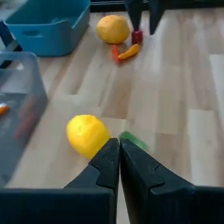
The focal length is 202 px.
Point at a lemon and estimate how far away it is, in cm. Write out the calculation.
Location: (86, 133)
Endpoints: (73, 147), (98, 119)
Size in the image = sqrt((98 - 73)^2 + (147 - 119)^2) = 38 px
Real size: about 4.6 cm
Distance from the camera = focal length * real size / size in the image = 202 * 4.6 / 38 = 24.5 cm
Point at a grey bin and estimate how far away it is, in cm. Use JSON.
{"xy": [7, 56], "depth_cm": 32.4}
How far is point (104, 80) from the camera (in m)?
0.366
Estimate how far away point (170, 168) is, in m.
0.243
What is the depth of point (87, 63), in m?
0.410
